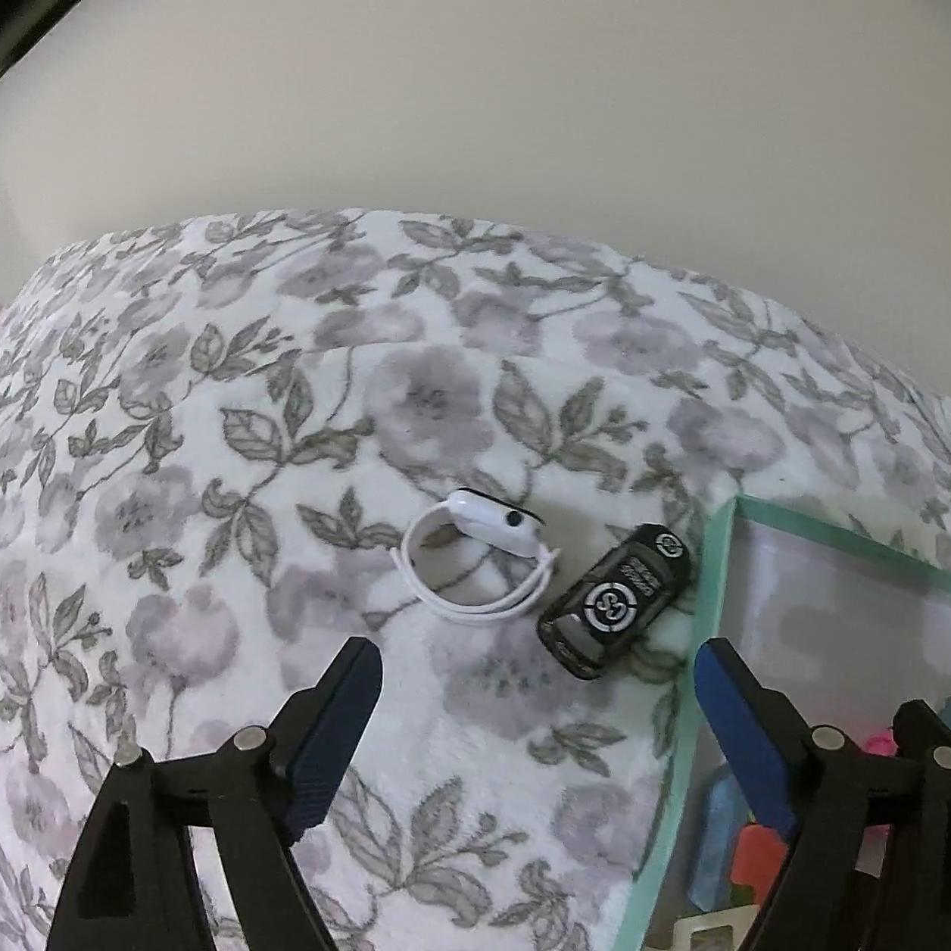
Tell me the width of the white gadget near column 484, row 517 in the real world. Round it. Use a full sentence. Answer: The breadth of the white gadget near column 484, row 517 is about 6 centimeters.
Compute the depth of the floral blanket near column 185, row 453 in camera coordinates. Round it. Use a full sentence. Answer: Looking through the camera, the floral blanket near column 185, row 453 is about 20 centimeters away.
